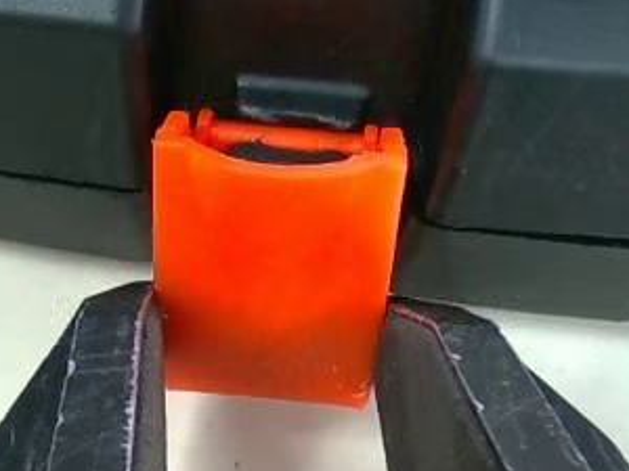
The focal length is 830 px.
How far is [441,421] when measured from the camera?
0.261ft

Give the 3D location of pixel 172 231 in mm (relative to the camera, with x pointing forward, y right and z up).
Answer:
(92, -16, 1)

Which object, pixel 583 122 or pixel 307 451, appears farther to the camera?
pixel 307 451

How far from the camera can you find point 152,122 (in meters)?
0.10

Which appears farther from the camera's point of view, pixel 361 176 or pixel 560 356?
pixel 560 356

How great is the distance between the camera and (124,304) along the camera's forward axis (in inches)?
3.51

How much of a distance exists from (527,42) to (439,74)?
11 millimetres

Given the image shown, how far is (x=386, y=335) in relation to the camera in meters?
0.10

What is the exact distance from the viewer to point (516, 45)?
0.09 metres

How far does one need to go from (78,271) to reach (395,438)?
0.06m

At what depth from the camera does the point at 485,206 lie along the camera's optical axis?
10.1cm

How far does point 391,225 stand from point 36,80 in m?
0.04

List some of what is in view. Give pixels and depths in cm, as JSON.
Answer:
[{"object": "orange latch", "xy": [279, 279], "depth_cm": 9.4}]

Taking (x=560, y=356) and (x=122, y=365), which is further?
(x=560, y=356)

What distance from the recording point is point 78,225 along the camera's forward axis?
12.1cm

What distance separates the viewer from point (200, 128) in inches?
3.73

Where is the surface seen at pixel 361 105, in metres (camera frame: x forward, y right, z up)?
(0.100, 0.005, 0.015)

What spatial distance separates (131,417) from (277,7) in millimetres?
49
